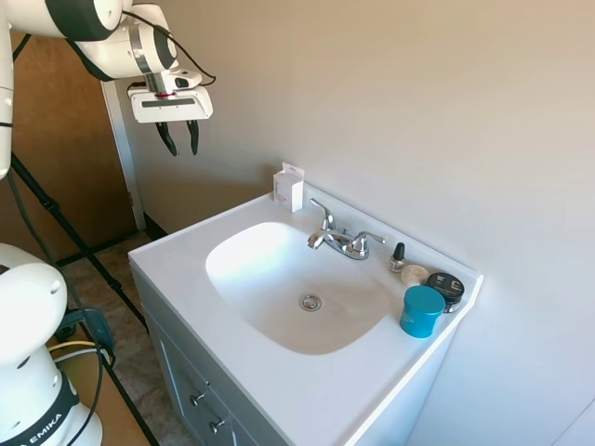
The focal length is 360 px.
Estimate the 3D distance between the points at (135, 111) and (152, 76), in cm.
12.6
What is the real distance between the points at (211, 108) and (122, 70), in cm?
22.2
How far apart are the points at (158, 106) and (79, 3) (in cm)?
56.2
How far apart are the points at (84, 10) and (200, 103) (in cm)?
51.9
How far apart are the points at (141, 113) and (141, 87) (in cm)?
6.2
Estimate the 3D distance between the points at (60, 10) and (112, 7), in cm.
5.3
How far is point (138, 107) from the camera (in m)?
0.906
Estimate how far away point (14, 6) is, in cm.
35.4
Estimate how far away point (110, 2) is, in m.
0.384
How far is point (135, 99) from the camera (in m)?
0.895
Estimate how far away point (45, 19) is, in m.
0.367
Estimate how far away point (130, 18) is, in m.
0.770
